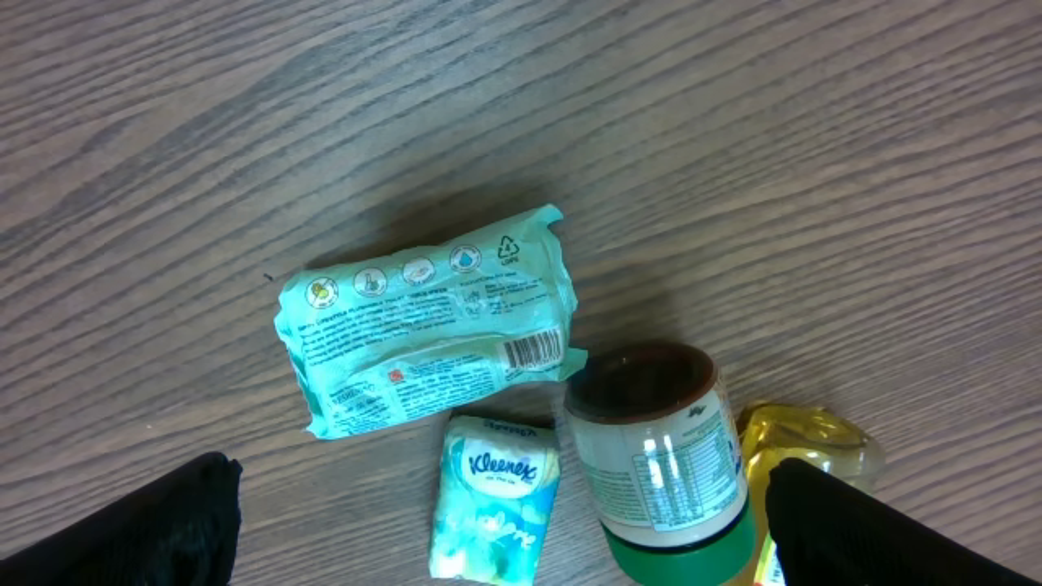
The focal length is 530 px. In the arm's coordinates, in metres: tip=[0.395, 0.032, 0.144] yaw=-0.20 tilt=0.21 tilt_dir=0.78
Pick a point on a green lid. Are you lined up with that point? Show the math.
Green lid: pixel (684, 559)
Spot straight below the gripper: (482, 297)
Error right in the picture ≈ 0.076 m
Error up in the picture ≈ -0.097 m
Picture right, in the arm's axes = (cos(yaw), sin(yaw)) = (cos(-0.20), sin(-0.20)) = (0.980, -0.199)
Picture up, in the arm's axes = (-sin(yaw), cos(yaw)) = (0.199, 0.980)
Move = error right · picture right + error up · picture up = 0.076 · (0.980, -0.199) + (-0.097) · (0.199, 0.980) = (0.055, -0.110) m
Goal = tip + move = (0.395, 0.032) + (0.055, -0.110) = (0.450, -0.078) m
Distance to move = √(0.055² + (-0.110)²) = 0.123 m
Lined up (within 0.02 m)? 0.123 ≥ 0.02, so no
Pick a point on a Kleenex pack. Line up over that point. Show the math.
Kleenex pack: pixel (495, 520)
Spot straight below the gripper: (482, 297)
Error right in the picture ≈ 0.005 m
Error up in the picture ≈ -0.103 m
Picture right, in the arm's axes = (cos(yaw), sin(yaw)) = (cos(-0.20), sin(-0.20)) = (0.980, -0.199)
Picture up, in the arm's axes = (-sin(yaw), cos(yaw)) = (0.199, 0.980)
Move = error right · picture right + error up · picture up = 0.005 · (0.980, -0.199) + (-0.103) · (0.199, 0.980) = (-0.016, -0.102) m
Goal = tip + move = (0.395, 0.032) + (-0.016, -0.102) = (0.379, -0.070) m
Distance to move = √((-0.016)² + (-0.102)²) = 0.103 m
Lined up before moving (within 0.02 m)? 0.103 ≥ 0.02, so no
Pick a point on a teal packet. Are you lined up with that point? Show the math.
Teal packet: pixel (427, 341)
Spot straight below the gripper: (482, 297)
Error right in the picture ≈ -0.023 m
Error up in the picture ≈ -0.018 m
Picture right, in the arm's axes = (cos(yaw), sin(yaw)) = (cos(-0.20), sin(-0.20)) = (0.980, -0.199)
Picture up, in the arm's axes = (-sin(yaw), cos(yaw)) = (0.199, 0.980)
Move = error right · picture right + error up · picture up = -0.023 · (0.980, -0.199) + (-0.018) · (0.199, 0.980) = (-0.026, -0.013) m
Goal = tip + move = (0.395, 0.032) + (-0.026, -0.013) = (0.369, 0.019) m
Distance to move = √((-0.026)² + (-0.013)²) = 0.029 m
Lined up (within 0.02 m)? 0.029 ≥ 0.02, so no
